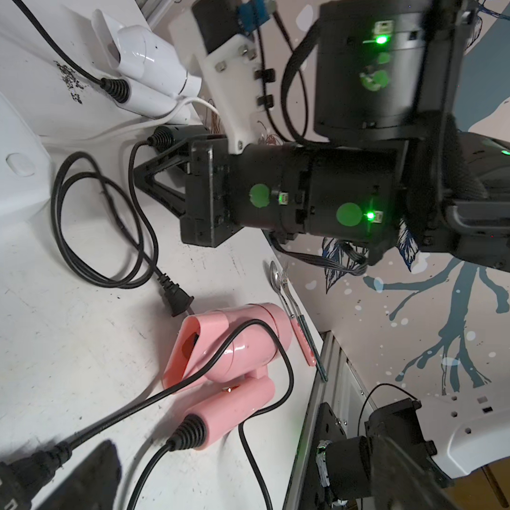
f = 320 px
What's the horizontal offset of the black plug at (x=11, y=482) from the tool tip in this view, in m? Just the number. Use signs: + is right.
-0.114

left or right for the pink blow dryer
left

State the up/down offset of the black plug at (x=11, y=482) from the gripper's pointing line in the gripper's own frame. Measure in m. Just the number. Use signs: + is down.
+0.068

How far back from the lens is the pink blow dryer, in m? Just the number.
0.286

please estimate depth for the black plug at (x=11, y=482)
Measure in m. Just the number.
0.155

